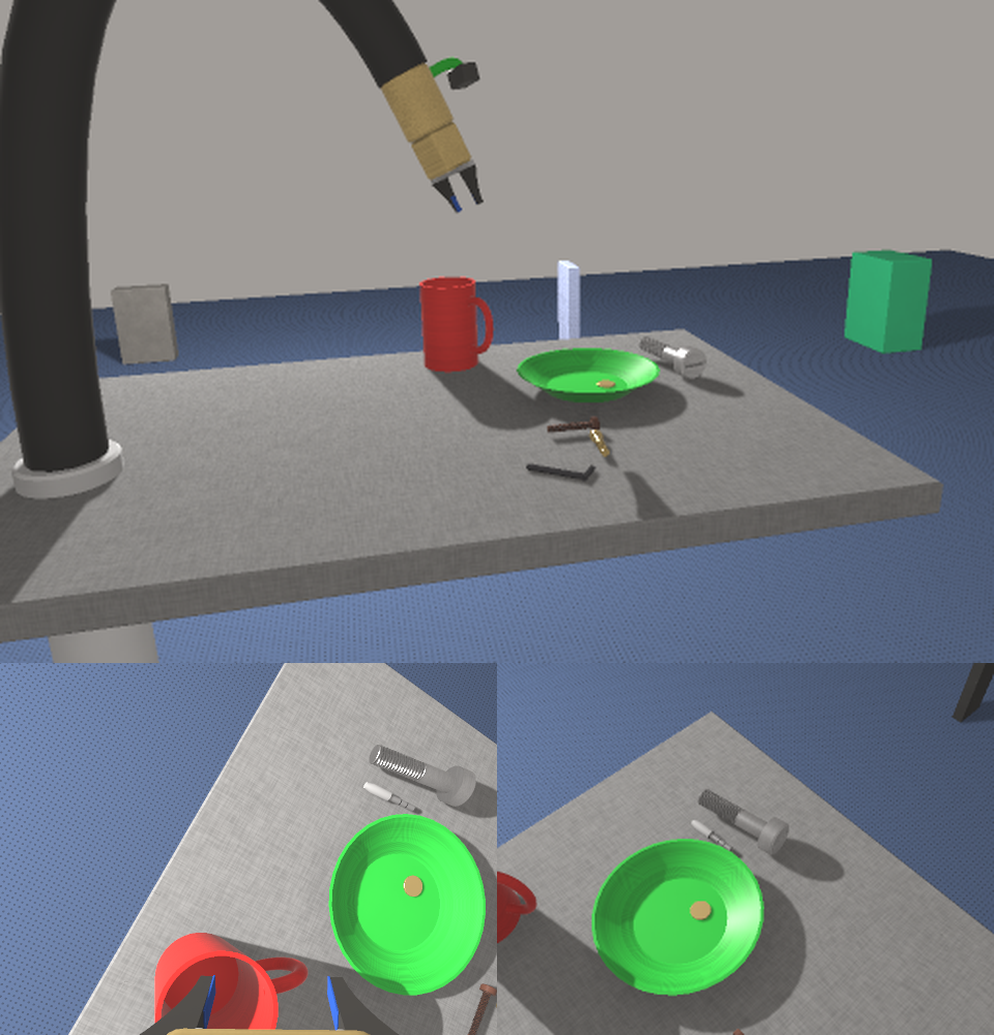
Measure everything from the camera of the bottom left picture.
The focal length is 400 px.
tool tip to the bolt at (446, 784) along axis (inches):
10.4
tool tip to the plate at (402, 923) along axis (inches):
9.2
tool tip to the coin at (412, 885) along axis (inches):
9.7
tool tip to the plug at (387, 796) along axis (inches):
10.3
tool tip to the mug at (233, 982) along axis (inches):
6.8
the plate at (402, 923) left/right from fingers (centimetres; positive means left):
-12.5
